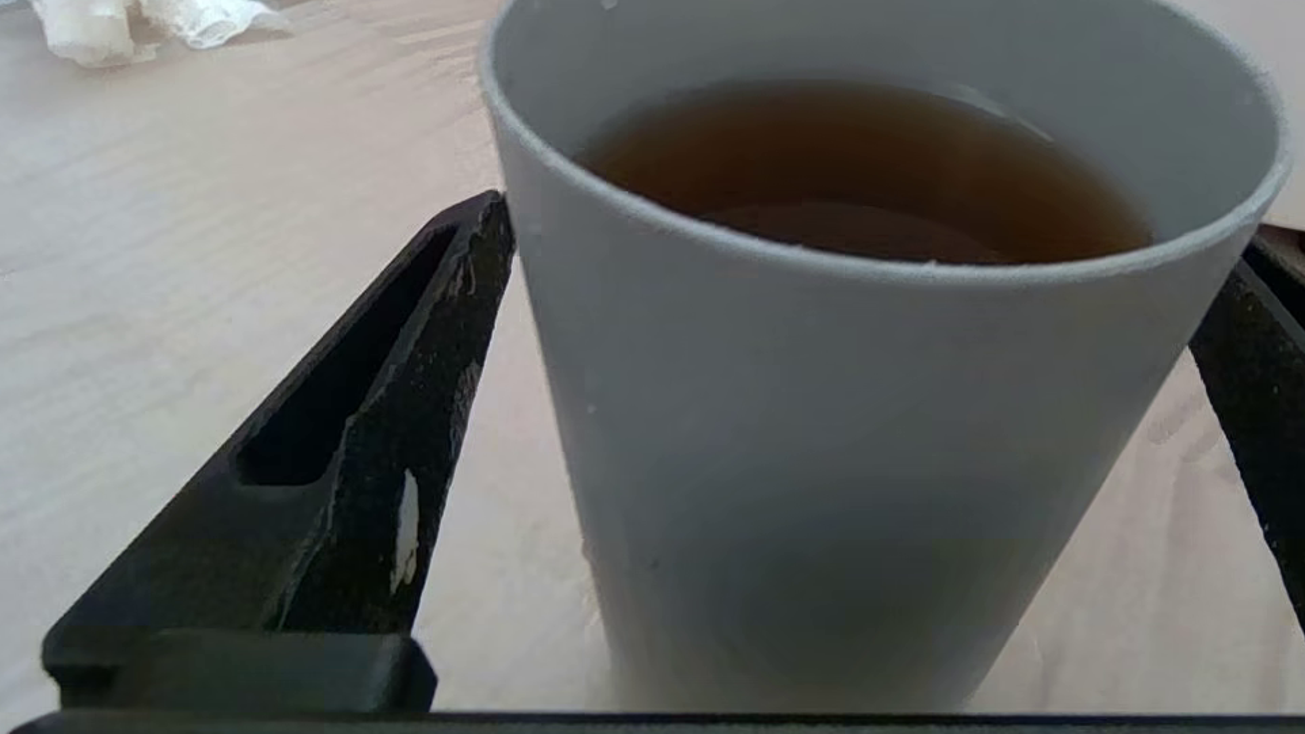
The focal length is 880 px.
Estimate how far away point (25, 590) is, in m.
0.155
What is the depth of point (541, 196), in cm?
7.2
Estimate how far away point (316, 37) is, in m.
0.357
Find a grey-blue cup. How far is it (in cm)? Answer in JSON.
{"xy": [845, 419], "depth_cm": 7.0}
